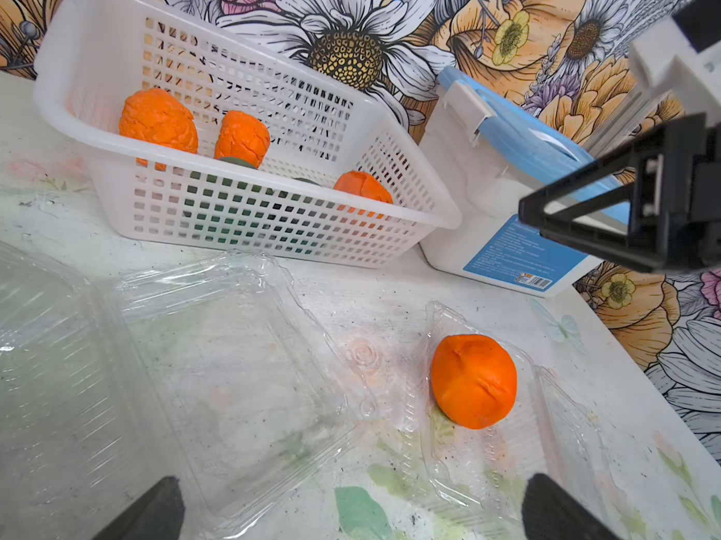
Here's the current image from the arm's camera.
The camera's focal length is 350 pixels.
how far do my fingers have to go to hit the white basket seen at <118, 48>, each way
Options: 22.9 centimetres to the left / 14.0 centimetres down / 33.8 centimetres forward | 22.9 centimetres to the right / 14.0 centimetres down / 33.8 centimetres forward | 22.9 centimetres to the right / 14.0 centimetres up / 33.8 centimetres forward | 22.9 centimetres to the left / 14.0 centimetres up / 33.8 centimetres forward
22.9 centimetres to the left / 14.0 centimetres up / 33.8 centimetres forward

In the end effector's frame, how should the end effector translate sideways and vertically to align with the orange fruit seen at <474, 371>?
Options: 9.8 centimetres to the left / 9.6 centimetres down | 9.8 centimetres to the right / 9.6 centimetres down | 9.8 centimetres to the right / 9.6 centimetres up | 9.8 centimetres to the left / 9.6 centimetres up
9.8 centimetres to the right / 9.6 centimetres down

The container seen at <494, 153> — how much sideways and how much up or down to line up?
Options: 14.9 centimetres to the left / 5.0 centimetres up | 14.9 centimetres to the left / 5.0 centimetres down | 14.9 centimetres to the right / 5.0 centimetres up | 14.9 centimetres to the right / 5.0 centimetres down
14.9 centimetres to the right / 5.0 centimetres up

